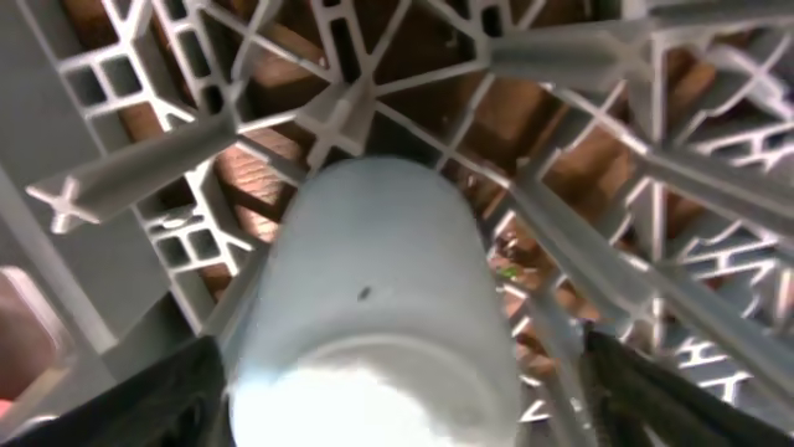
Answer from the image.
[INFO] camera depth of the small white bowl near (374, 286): 3.1 in
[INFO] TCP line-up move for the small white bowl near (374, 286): left by 0.1 in, up by 1.1 in
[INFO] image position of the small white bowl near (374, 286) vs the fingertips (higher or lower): higher
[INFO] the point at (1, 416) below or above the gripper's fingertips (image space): below
